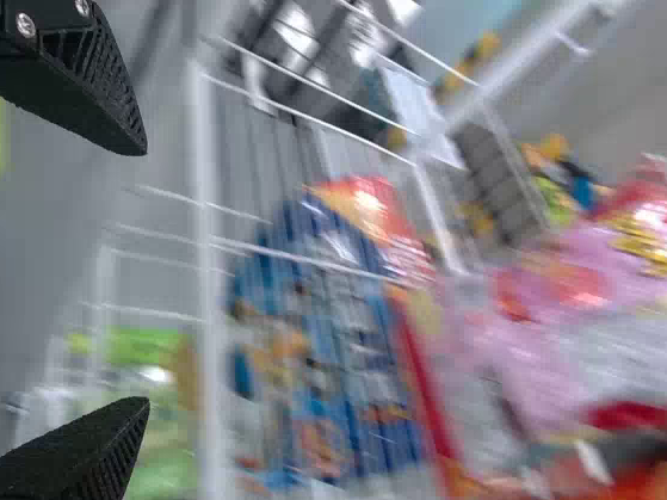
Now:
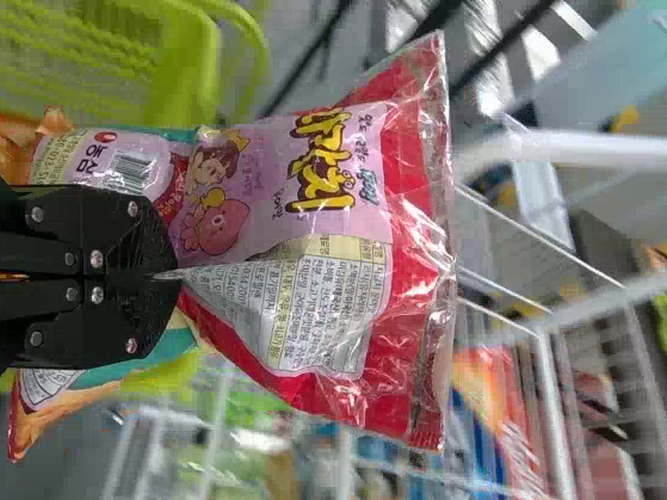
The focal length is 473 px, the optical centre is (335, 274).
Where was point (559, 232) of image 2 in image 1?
[446, 155]
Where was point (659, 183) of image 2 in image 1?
[524, 93]
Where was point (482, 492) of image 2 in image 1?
[378, 298]
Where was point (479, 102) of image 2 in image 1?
[355, 59]
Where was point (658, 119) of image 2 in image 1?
[513, 38]
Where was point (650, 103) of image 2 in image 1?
[504, 24]
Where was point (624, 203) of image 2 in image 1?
[499, 118]
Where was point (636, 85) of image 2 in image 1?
[489, 10]
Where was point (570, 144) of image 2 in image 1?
out of view
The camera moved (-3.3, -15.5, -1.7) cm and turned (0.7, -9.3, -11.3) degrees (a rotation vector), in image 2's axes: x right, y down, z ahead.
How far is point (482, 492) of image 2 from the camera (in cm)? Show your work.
In image 1: (378, 298)
Lens distortion: small
With the camera's turn undone = (378, 298) rotated by (-0.7, 9.3, 11.3) degrees = (450, 320)
Parallax in y = 320 - 492 = -172 px
Pixels from centre = 320 - 274 = 46 px
Depth = (focal length · move down - pixels from centre · move ahead) / parallax = (473 · (-15.5) - 46 · (-1.7)) / (-172) = (-7331.5 - (-78.2)) / (-172) = -7253.3 / (-172) = 42.2 cm
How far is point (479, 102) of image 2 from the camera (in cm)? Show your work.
In image 1: (355, 59)
Lens distortion: small
With the camera's turn undone = (355, 59) rotated by (-0.7, 9.3, 11.3) degrees = (475, 76)
Parallax in y = 76 - 102 = -26 px
Pixels from centre = 76 - 274 = -198 px
Depth = (focal length · move down - pixels from centre · move ahead) / parallax = (473 · (-15.5) - (-198) · (-1.7)) / (-26) = (-7331.5 - 336.6) / (-26) = -7668.1 / (-26) = 294.9 cm
